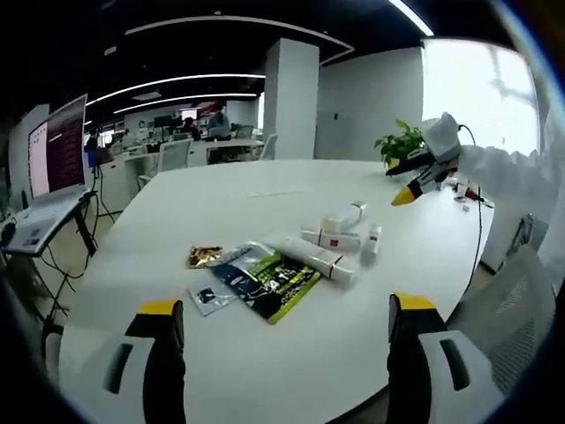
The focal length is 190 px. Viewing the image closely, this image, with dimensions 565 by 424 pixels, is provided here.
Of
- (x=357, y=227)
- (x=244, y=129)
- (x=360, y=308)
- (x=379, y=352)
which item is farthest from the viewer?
(x=244, y=129)

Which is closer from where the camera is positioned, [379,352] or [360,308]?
[379,352]

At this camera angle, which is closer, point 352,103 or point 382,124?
point 382,124

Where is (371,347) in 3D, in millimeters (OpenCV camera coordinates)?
(106, 169, 169)

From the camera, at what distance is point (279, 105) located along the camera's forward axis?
265.0 cm

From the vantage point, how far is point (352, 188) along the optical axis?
730 millimetres

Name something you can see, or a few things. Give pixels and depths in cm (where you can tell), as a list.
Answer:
- round white desk [266, 190]: 66.0 cm
- white tube [318, 258]: 29.4 cm
- open laptop [53, 167]
- small dark packet [210, 297]: 23.8 cm
- gold foil packet [203, 256]: 31.8 cm
- potted plant [401, 141]: 83.3 cm

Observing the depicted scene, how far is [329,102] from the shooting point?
3346 mm

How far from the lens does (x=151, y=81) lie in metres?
3.01

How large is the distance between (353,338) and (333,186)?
62.0 centimetres

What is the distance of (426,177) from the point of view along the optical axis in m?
0.27

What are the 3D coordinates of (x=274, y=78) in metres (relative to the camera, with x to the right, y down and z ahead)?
(-0.181, -2.215, 2.518)

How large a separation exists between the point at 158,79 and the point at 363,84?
4910mm

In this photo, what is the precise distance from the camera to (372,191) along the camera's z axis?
724 millimetres

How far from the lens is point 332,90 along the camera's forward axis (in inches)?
126.45

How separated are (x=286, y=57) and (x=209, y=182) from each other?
9.408ft

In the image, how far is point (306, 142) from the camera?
10.272ft

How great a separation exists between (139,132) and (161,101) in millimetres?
1240
